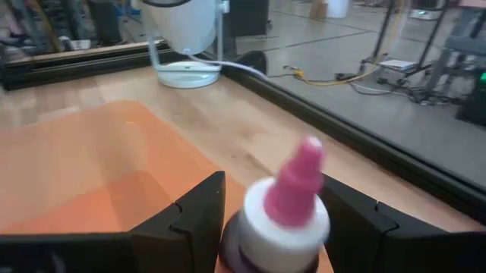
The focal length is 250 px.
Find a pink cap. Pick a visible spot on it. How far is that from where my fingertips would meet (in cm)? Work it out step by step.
Where the fingertips would meet: pixel (267, 179), depth ≈ 10.9 cm
Pink cap: pixel (289, 204), depth ≈ 7.1 cm
Forward = object depth - fingertip depth = 7.1 - 10.9 = -3.8 cm
Right of the fingertips ≈ 0.3 cm
Down from the fingertips ≈ 0.1 cm
Distance = sqrt(forward^2 + right^2 + down^2) = sqrt((-3.8)^2 + 0.3^2 + 0.1^2) = 3.8 cm
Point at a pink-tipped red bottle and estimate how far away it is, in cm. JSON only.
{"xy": [281, 232], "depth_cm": 7.2}
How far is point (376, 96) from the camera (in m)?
2.337
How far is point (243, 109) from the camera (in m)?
0.333
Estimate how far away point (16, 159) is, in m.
0.238
